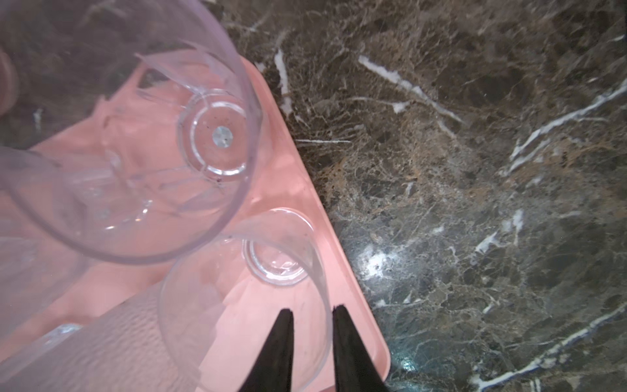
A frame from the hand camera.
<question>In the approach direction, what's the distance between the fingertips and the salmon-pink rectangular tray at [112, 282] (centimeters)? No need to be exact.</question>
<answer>6</answer>
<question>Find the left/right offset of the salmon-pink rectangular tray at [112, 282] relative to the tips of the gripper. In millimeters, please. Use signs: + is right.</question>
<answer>-156</answer>
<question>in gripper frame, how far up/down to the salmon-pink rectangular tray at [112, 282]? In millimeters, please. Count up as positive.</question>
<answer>-48</answer>
